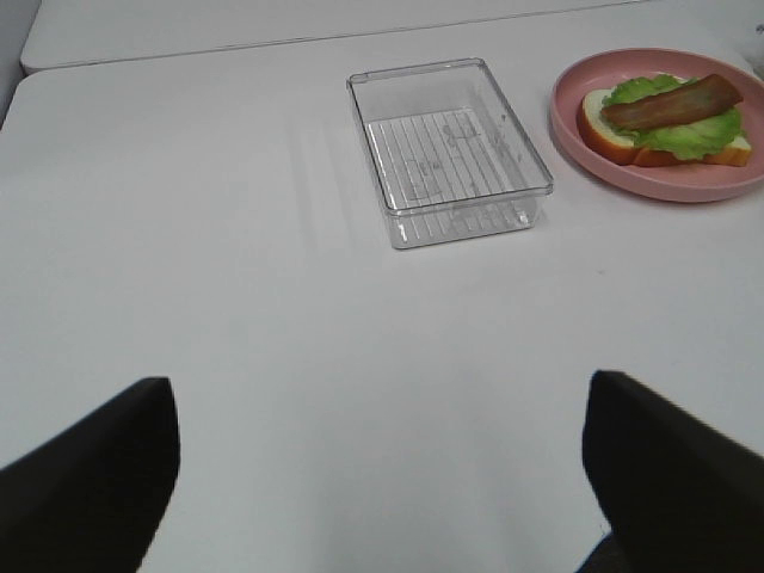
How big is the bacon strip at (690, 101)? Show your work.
True size ≈ 11.6 cm
Edges: (614, 125), (734, 88)
Size in the image = √((734 - 614)² + (125 - 88)²) = 126 px
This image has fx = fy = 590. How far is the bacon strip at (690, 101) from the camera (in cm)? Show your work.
Depth = focal length · true size / size in the image = 590 · 11.6 / 126 = 54.3 cm
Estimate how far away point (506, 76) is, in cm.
63.4
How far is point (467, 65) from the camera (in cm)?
56.6
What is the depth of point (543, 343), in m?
0.417
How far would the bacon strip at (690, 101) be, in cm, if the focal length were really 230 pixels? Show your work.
Depth = focal length · true size / size in the image = 230 · 11.6 / 126 = 21.2 cm
